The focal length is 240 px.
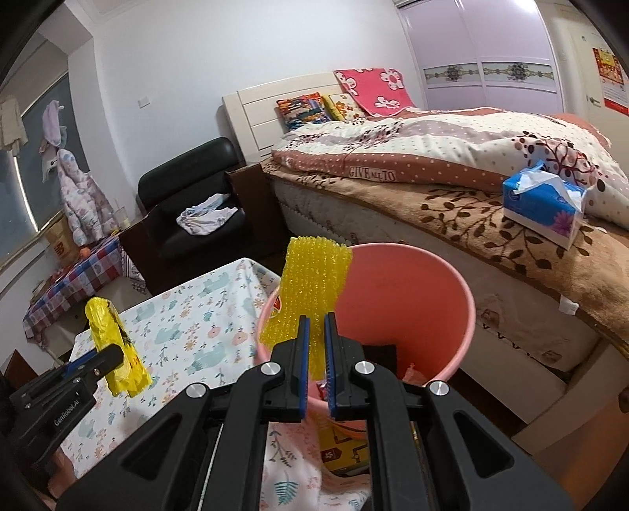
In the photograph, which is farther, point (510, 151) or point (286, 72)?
point (286, 72)

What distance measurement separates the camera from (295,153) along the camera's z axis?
3.397 ft

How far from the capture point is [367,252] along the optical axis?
0.317 metres

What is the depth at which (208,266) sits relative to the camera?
49.24 inches

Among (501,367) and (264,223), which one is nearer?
(501,367)

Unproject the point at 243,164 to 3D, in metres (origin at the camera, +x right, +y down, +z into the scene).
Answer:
(-0.542, -0.719, 1.678)

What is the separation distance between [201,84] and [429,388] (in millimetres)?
2156

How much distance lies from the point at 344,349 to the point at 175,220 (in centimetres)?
165.9

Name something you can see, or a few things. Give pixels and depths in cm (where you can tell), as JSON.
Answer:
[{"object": "yellow foam net sleeve", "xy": [315, 283]}, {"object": "blue tissue pack", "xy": [545, 204]}, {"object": "bed", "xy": [472, 220], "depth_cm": 34.5}]

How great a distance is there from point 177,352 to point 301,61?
2289mm

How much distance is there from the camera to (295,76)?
1.647 metres

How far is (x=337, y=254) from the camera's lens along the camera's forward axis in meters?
0.130

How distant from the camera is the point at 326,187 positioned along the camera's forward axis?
0.737 meters

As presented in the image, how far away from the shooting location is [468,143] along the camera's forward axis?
0.377 metres

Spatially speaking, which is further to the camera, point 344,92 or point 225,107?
point 344,92

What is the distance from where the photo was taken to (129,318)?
0.382 m

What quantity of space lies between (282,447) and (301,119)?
74.21 inches

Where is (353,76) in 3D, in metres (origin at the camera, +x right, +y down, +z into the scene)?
(0.351, -1.690, 1.760)
